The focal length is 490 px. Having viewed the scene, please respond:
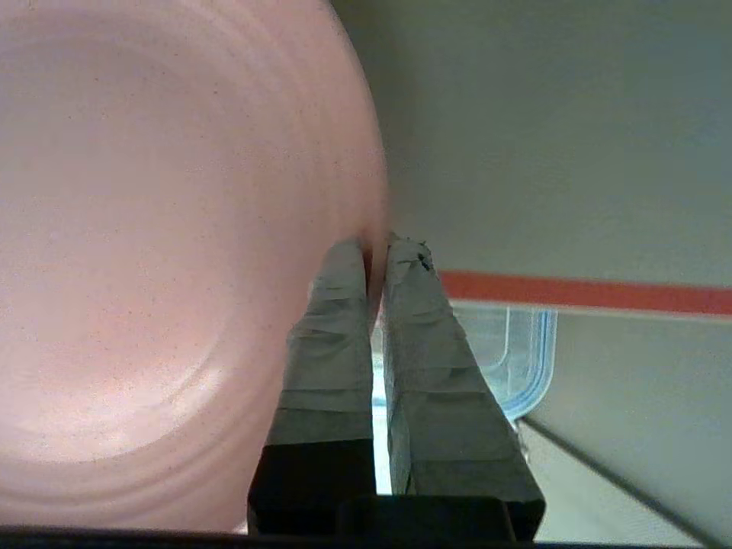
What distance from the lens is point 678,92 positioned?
168 mm

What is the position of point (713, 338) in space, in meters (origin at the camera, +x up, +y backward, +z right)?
(-0.029, -0.231, 0.156)

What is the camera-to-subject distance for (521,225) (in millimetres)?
163

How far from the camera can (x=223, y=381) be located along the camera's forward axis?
6.89 inches

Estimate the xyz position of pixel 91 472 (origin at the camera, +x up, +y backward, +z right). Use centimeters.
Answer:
(-7.1, -16.7, -9.8)

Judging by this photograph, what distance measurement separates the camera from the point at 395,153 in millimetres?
162

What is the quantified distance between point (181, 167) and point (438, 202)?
0.291 feet

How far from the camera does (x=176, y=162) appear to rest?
16.6cm

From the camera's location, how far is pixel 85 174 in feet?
0.553

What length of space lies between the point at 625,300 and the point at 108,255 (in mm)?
178

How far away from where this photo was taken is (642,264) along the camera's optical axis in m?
0.164

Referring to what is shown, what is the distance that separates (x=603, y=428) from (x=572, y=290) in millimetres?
207

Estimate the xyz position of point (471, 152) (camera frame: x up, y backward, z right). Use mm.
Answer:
(40, -164, 34)

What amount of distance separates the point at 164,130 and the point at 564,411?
344mm

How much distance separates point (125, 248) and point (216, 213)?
0.121 feet

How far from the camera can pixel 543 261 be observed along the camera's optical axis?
0.533 feet

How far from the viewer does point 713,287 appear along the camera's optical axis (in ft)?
0.538

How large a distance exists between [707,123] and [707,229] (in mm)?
35
